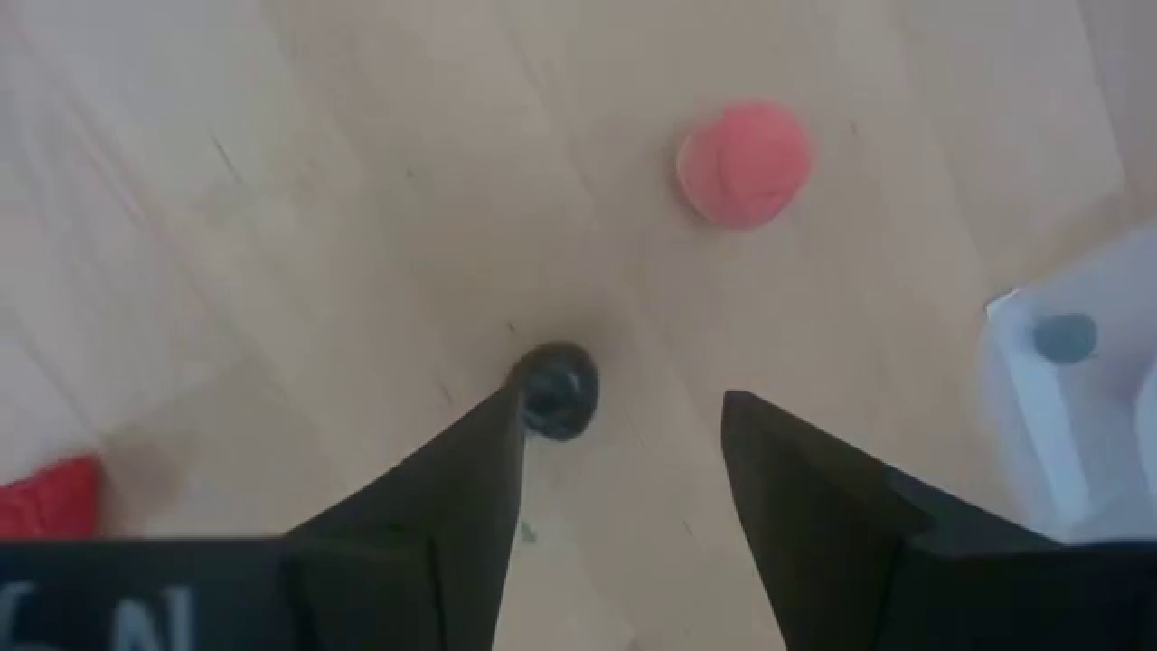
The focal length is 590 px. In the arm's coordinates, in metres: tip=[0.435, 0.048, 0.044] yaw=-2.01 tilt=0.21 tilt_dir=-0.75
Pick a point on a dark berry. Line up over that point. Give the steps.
Dark berry: at (555, 391)
Going straight down, the gripper lands at: (603, 360)
Offset right in the image ≈ -0.014 m
Offset up in the image ≈ -0.004 m
Image right, in the arm's axes = (cos(yaw), sin(yaw)) = (cos(-2.01), sin(-2.01)) = (-0.425, -0.905)
Image up, in the arm's axes = (-sin(yaw), cos(yaw)) = (0.905, -0.425)
Move = offset right × image right + offset up × image up = -0.014 × (-0.425, -0.905) + (-0.004) × (0.905, -0.425) = (0.002, 0.014) m
New position = tip + move = (0.435, 0.048) + (0.002, 0.014) = (0.437, 0.062) m
Distance to move = √(0.002² + 0.014²) = 0.014 m
Lined up before the move (within 0.02 m)? 0.014 < 0.02, so yes
